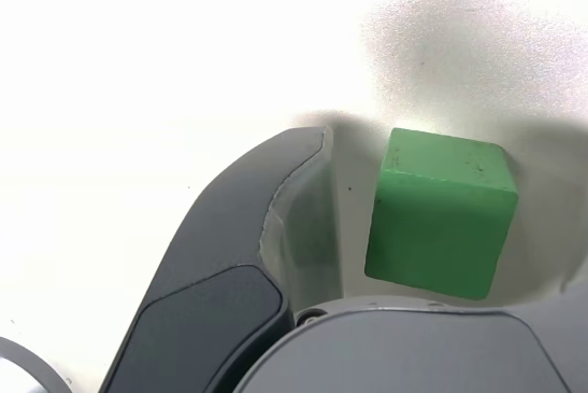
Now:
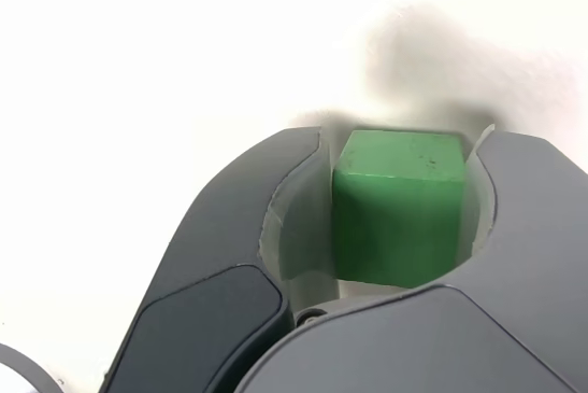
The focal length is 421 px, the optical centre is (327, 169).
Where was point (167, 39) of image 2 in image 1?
[178, 41]
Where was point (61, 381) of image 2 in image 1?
[69, 380]
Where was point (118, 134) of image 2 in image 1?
[126, 138]
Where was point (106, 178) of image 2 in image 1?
[114, 183]
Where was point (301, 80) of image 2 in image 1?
[322, 90]
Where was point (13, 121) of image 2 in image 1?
[18, 120]
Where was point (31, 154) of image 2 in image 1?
[37, 155]
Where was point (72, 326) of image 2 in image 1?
[79, 328]
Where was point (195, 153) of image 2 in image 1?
[206, 162]
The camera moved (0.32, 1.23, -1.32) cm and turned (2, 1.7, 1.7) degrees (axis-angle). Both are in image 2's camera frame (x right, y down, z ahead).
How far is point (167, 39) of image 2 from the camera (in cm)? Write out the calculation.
In image 1: (178, 41)
Lens distortion: small
Corrected for the turn = (178, 41) rotated by (-2, -1.7, -1.7) degrees = (162, 60)
Shift in y = 60 − 39 = 21 px
Pixels from centre = 60 − 169 = -109 px
Depth = (focal length × move down − pixels from centre × move ahead) / shift = (421 × 1.23 − (-109) × (-1.32)) / 21 = (517.83 − 143.88) / 21 = 373.95 / 21 = 17.8 cm
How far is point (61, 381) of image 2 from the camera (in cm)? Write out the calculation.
In image 1: (69, 380)
Lens distortion: small
Corrected for the turn = (69, 380) rotated by (-2, -1.7, -1.7) degrees = (53, 411)
Shift in y = 411 − 381 = 30 px
Pixels from centre = 411 − 169 = 242 px
Depth = (focal length × move down − pixels from centre × move ahead) / shift = (421 × 1.23 − 242 × (-1.32)) / 30 = (517.83 − (-319.44)) / 30 = 837.27 / 30 = 27.9 cm
